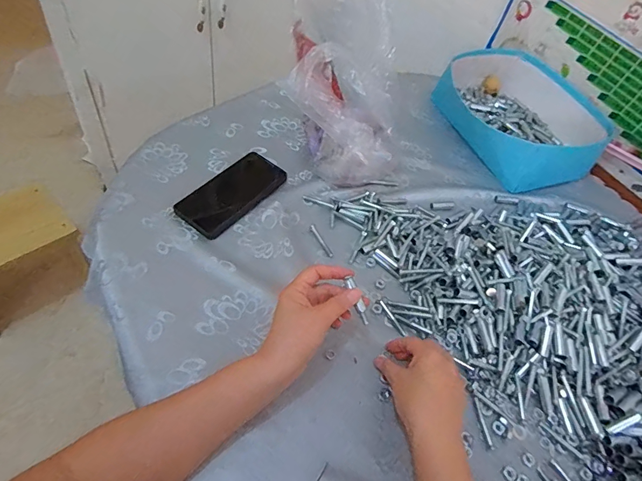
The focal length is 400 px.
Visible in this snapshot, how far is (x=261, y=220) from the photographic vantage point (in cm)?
56.8

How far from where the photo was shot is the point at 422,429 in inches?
14.32

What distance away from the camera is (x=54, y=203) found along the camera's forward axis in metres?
1.065

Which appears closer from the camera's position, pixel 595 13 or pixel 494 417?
pixel 494 417

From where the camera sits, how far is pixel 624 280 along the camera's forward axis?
0.557 meters

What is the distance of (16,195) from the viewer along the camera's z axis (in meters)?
1.028

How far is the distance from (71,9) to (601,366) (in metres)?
1.303

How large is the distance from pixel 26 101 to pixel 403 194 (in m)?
1.544

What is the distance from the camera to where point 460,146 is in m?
0.768

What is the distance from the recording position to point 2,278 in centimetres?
117.9

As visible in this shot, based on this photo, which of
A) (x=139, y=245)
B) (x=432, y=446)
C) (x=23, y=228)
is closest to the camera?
(x=432, y=446)

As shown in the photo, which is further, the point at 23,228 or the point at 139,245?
the point at 23,228

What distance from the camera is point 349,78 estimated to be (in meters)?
0.521

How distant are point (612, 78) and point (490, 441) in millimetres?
687

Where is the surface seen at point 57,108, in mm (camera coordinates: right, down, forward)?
(-998, -499, 1520)

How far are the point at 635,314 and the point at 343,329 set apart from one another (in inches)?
15.02

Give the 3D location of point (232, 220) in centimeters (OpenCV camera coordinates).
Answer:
(-12.4, -2.8, 56.3)

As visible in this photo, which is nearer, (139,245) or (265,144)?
(139,245)

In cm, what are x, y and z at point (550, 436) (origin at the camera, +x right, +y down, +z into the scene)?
(26.0, 22.2, 45.5)

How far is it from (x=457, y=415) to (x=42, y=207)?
1117 mm

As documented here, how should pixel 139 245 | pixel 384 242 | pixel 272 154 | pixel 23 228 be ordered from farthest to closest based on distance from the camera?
pixel 23 228 → pixel 272 154 → pixel 384 242 → pixel 139 245

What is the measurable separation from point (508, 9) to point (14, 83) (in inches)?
62.66

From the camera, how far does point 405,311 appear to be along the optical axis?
51.8 cm
